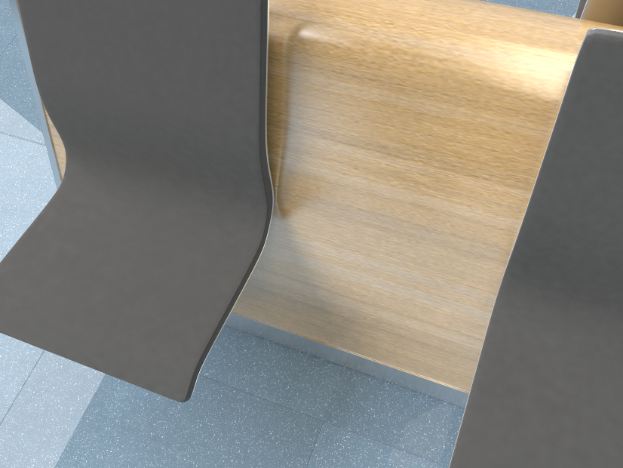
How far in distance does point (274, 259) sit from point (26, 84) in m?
1.24

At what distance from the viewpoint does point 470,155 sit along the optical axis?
1.14 m

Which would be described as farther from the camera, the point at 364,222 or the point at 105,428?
the point at 105,428

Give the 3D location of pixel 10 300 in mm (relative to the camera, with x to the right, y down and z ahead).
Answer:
(-599, 131, 1319)

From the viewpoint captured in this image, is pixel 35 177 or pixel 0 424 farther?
pixel 35 177

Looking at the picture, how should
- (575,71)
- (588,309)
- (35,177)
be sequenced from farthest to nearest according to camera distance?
(35,177)
(588,309)
(575,71)

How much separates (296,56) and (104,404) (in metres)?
0.99

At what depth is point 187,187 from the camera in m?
1.39

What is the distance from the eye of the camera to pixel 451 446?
151cm

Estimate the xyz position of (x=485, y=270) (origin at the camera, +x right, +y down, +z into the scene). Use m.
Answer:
(0.33, 0.07, 1.28)

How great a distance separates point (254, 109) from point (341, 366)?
28.6 inches

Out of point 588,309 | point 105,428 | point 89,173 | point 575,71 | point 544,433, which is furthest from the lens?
point 105,428

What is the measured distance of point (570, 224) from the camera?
1068 millimetres

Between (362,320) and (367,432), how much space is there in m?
0.27

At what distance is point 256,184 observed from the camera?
4.26 ft

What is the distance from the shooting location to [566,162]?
1.01 m

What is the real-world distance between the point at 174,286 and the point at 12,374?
2.15 ft

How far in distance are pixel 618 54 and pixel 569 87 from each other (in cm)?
7

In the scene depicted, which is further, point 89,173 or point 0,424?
point 0,424

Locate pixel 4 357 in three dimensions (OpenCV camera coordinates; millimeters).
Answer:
(-788, 317, 1704)

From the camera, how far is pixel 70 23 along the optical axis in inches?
47.4

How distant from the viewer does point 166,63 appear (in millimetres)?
1177

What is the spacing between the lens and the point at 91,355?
1264 millimetres
